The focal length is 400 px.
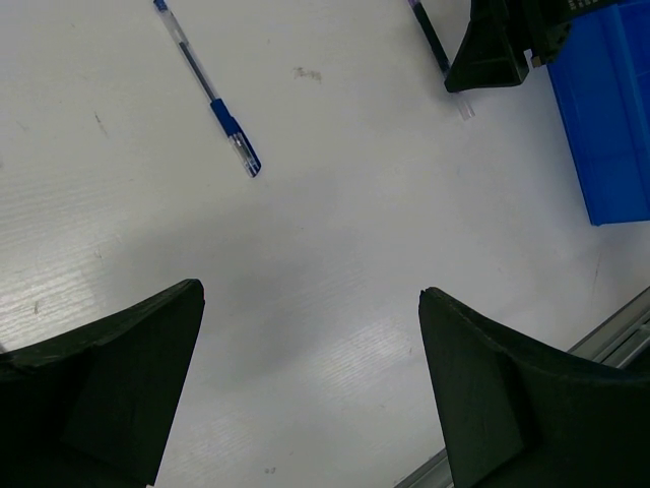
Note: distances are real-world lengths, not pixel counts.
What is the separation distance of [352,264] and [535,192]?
26.7cm

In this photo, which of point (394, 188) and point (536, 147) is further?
point (536, 147)

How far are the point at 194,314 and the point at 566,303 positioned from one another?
495 millimetres

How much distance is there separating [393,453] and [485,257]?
0.223m

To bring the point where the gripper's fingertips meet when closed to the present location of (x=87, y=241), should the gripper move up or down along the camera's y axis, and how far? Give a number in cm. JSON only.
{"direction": "up", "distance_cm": 2.1}

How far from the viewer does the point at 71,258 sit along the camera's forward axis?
26.9 centimetres

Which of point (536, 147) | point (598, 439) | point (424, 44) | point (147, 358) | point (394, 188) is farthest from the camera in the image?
point (536, 147)

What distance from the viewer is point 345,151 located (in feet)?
1.201

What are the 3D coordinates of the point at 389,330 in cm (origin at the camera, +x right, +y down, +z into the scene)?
(6.1, 7.9, 37.7)

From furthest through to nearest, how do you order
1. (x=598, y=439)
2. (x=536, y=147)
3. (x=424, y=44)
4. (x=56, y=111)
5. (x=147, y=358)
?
(x=536, y=147) > (x=424, y=44) > (x=56, y=111) > (x=147, y=358) > (x=598, y=439)

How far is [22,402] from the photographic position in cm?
6.3

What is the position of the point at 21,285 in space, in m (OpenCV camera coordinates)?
(-0.197, 0.024, 0.257)

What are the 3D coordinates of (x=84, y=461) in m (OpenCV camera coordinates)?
(-0.048, 0.043, 0.080)

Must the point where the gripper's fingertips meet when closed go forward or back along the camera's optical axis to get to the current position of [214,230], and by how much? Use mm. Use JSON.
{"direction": "forward", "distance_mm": 162}

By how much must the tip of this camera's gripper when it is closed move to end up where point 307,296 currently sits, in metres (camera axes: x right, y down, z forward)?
(-0.009, 0.025, 0.193)

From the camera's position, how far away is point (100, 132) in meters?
0.281

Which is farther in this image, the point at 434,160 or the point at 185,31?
the point at 434,160

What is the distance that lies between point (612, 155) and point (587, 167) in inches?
1.27

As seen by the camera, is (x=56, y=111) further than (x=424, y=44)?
No

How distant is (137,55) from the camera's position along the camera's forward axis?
29.4 cm

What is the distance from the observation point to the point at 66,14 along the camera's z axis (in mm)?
275

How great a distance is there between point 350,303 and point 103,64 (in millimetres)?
269

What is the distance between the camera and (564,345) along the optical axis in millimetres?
487

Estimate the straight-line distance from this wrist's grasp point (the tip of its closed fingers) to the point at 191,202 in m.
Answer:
0.190

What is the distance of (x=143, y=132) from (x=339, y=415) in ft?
0.922

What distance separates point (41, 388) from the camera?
66 millimetres

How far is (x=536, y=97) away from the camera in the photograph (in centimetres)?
48.6
